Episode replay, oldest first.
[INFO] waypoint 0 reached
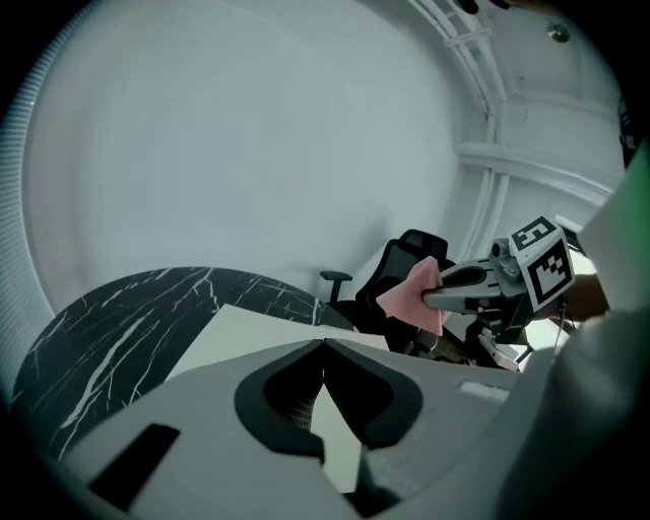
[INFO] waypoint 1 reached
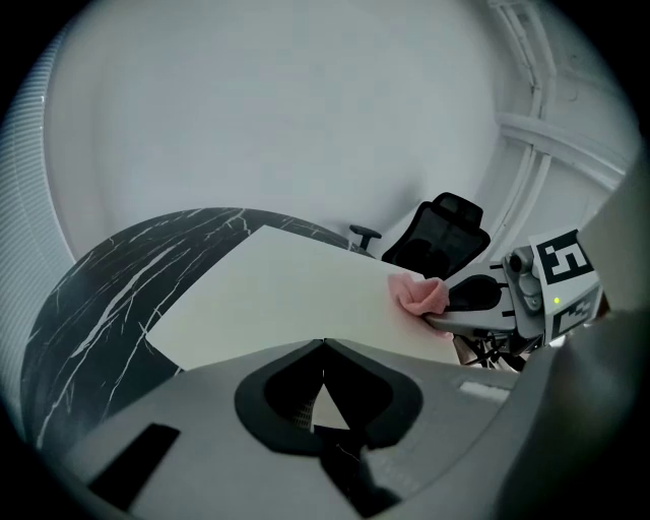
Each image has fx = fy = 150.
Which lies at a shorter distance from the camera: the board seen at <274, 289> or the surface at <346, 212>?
The board seen at <274, 289>
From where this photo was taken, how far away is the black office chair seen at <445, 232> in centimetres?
~83.5 centimetres
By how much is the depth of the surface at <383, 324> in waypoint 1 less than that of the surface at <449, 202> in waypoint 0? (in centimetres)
119.4 centimetres
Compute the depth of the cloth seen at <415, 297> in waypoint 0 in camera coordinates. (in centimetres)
~19.7 centimetres
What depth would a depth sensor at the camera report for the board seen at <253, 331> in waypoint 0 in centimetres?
~22.5 centimetres
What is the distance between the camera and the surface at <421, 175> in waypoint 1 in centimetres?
~84.0 centimetres
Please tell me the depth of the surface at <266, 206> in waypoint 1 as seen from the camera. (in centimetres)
~72.2 centimetres
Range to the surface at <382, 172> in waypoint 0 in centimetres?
~86.3 centimetres
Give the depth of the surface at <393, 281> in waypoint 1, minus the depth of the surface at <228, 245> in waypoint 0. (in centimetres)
-46.2 centimetres
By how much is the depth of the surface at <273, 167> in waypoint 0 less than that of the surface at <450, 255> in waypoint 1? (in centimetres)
18.0 centimetres
